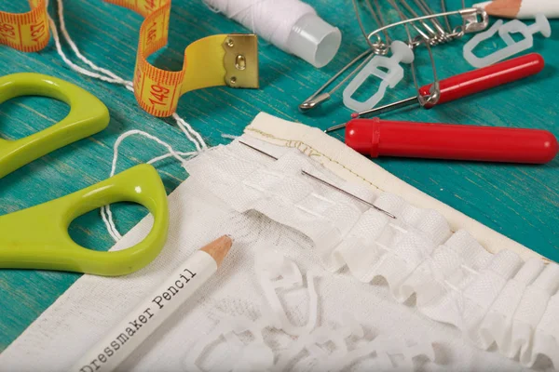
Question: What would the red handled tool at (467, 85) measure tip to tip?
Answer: The overall length of the red handled tool at (467, 85) works out to 0.073 meters.

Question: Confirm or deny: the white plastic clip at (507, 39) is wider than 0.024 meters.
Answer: No

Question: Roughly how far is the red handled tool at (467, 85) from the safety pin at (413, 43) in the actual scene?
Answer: distance from the red handled tool at (467, 85) to the safety pin at (413, 43) is roughly 0.026 meters

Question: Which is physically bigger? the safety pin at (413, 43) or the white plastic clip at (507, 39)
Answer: When the safety pin at (413, 43) is compared to the white plastic clip at (507, 39), the one with the greater longest dimension is the safety pin.

